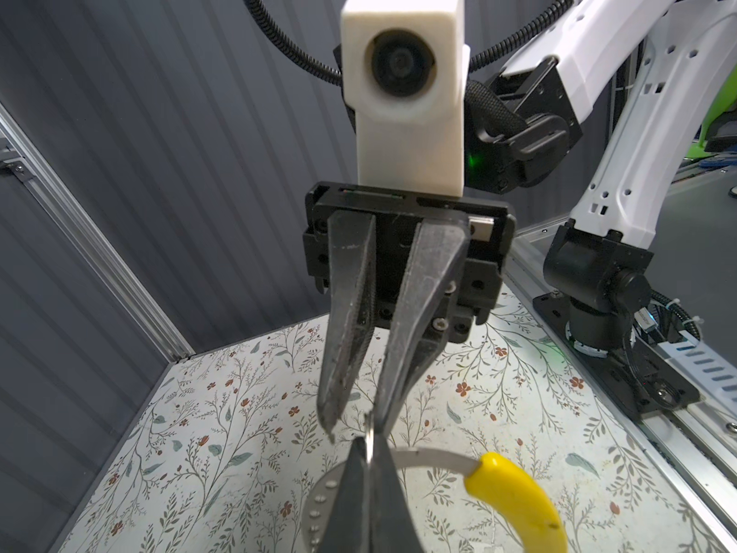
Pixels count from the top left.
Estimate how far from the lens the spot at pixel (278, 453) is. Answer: about 16.5 in
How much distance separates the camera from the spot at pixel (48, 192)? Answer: about 21.6 in
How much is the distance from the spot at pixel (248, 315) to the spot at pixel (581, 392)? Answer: about 25.3 in
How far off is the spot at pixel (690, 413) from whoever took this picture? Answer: about 12.0 in
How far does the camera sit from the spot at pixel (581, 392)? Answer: about 14.0 in
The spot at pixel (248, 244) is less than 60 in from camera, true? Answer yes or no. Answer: yes
